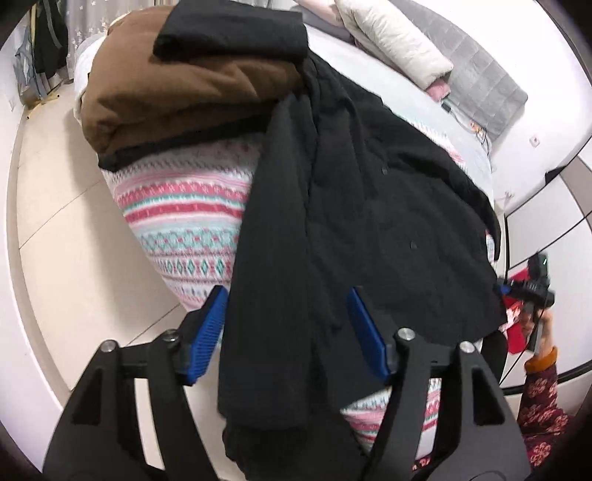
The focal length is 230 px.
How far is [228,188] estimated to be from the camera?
0.302m

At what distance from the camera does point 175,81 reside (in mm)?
186

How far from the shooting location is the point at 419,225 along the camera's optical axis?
1.039ft

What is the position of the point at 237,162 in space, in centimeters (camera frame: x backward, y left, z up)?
(-32.8, 8.0, 11.3)

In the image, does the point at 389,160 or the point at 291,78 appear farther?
the point at 389,160

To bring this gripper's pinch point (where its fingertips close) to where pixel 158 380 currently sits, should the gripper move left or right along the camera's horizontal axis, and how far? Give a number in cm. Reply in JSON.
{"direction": "left", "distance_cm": 3.5}

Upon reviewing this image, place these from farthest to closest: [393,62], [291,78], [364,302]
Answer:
[393,62], [291,78], [364,302]

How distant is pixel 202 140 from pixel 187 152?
3.1cm

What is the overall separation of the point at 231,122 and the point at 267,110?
5.7 cm

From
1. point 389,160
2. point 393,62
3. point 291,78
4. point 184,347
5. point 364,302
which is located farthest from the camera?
point 393,62

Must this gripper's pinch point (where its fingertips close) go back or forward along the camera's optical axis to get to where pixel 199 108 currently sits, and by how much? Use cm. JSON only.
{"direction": "forward", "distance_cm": 12.0}

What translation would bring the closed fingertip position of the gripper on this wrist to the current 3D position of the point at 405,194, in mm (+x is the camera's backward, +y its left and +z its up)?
(-204, -189, 104)

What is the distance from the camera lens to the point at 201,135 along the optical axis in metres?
0.308

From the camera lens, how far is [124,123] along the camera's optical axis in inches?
8.00

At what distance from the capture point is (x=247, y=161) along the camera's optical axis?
33.6 centimetres

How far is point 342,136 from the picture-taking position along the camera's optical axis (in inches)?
11.48

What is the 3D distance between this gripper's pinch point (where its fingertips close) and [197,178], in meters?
0.239

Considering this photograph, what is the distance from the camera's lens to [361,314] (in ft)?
0.267

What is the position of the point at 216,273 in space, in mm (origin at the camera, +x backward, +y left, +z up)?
(-261, 87, -44)

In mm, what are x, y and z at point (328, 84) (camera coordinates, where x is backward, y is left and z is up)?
(-286, -59, 232)

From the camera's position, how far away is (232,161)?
1.069ft

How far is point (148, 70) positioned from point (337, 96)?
0.871 feet

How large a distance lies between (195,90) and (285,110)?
12.2cm

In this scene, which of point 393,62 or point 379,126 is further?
point 393,62

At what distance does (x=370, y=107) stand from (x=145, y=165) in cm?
40.2

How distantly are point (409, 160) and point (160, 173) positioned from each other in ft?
1.373

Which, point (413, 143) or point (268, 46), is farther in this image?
point (413, 143)
